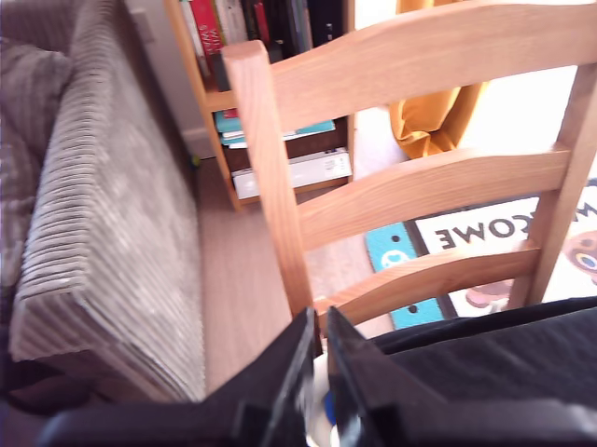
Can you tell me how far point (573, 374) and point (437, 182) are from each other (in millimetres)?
220

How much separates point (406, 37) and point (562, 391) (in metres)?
0.339

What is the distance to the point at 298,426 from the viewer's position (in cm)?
10.2

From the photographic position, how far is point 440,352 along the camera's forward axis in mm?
407

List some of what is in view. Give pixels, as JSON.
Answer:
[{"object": "wooden floor", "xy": [237, 299]}, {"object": "printed doormat", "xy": [484, 250]}, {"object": "grey ribbed sofa", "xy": [112, 223]}]

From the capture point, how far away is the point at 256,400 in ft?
0.256

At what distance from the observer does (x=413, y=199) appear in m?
0.466

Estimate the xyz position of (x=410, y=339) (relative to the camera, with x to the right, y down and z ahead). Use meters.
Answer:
(0.130, 0.141, 0.507)

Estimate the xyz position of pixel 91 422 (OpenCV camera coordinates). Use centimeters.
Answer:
(-2.7, 2.6, 5.5)

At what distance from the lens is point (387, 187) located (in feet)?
1.460

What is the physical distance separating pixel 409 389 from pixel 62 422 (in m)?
0.059

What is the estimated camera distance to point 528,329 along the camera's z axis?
0.412m

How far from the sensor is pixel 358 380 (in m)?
0.086

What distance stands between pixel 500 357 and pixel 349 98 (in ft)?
0.915

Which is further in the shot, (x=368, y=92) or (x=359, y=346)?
(x=368, y=92)

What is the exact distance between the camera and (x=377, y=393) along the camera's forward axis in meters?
0.081

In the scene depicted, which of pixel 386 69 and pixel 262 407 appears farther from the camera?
pixel 386 69
